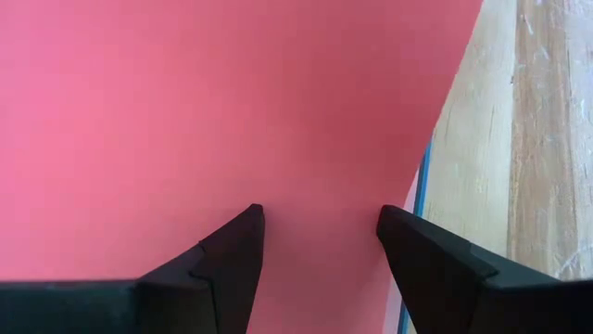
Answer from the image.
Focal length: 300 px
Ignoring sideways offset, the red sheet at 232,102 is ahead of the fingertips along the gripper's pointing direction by 1.4 centimetres.
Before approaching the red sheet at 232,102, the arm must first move 3.4 centimetres left and 4.1 centimetres up.
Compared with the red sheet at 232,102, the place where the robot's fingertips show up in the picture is lower.
